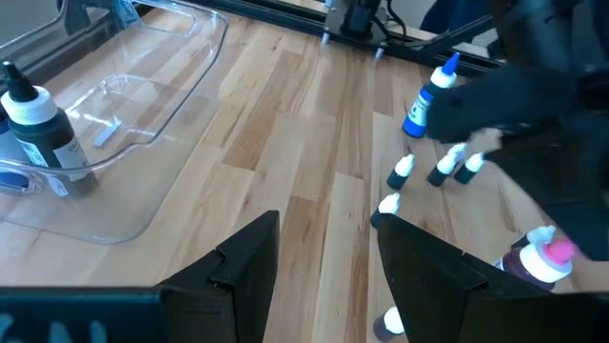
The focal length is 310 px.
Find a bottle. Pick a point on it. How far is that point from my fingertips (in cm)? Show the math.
Where the fingertips would meet: pixel (335, 228), depth ≈ 11.0 cm
Bottle: pixel (442, 79), depth ≈ 37.8 cm
Ahead = object depth − fingertip depth = 37.8 − 11.0 = 26.8 cm
Right of the fingertips ≈ 15.8 cm
Down from the fingertips ≈ -13.6 cm
Distance = √(ahead² + right² + down²) = √(26.8² + 15.8² + (-13.6)²) = 34.0 cm
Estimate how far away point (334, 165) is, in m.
0.37
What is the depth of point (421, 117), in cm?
41.9
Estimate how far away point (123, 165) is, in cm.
31.3
